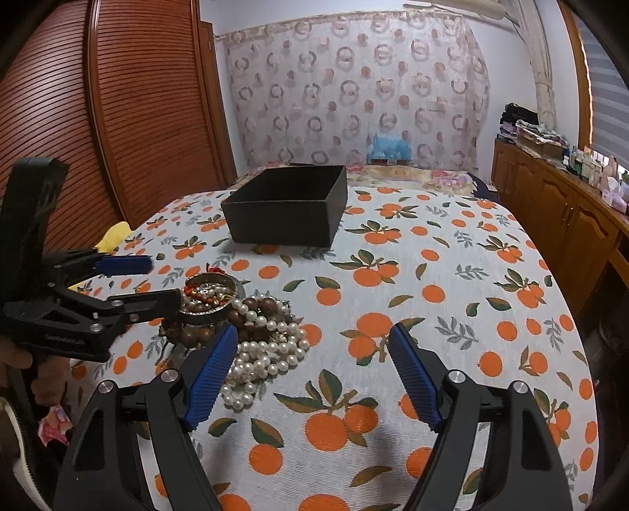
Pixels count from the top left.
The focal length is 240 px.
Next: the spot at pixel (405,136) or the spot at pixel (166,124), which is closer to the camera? the spot at pixel (166,124)
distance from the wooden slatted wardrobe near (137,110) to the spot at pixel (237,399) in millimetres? 1169mm
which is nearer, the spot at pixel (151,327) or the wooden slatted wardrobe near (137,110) the spot at pixel (151,327)
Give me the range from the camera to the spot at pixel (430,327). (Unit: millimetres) 170mm
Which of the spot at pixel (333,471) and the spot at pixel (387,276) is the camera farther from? the spot at pixel (387,276)
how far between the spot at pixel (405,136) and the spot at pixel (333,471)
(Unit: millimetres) 2193mm
